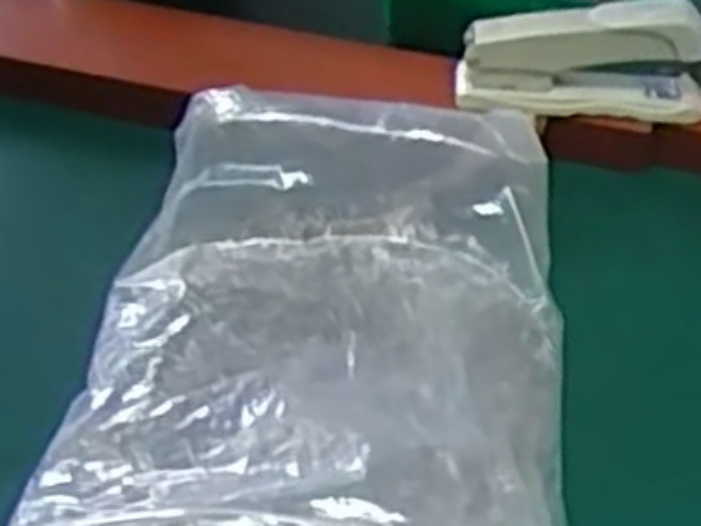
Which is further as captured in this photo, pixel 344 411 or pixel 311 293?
pixel 311 293

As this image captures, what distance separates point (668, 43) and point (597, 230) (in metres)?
0.10

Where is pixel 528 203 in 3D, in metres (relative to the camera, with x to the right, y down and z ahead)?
(0.078, -0.026, 0.545)

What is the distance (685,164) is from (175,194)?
0.874ft

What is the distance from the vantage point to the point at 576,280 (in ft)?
1.86

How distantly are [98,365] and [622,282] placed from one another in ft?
0.81

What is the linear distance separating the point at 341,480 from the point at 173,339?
10.7 cm

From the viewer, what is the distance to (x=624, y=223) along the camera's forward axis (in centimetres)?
61.6

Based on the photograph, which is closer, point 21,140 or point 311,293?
point 311,293

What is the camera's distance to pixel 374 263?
1.792 feet

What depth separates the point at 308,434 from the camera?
0.44 meters

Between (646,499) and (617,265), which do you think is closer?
(646,499)

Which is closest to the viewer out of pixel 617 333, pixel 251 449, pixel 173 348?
pixel 251 449

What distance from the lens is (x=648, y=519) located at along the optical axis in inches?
17.76

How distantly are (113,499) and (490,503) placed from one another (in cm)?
13.0

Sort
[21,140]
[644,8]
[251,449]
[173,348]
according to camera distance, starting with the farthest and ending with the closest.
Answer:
[21,140] > [644,8] > [173,348] > [251,449]

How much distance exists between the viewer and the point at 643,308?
561 millimetres

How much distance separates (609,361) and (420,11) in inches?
11.57

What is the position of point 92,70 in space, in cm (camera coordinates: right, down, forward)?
(-14.1, -10.5, 69.0)

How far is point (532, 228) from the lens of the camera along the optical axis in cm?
54.4

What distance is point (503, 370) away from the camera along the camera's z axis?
0.49 metres

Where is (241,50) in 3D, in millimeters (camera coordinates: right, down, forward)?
(-60, -117, 691)

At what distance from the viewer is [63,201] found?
2.132 ft
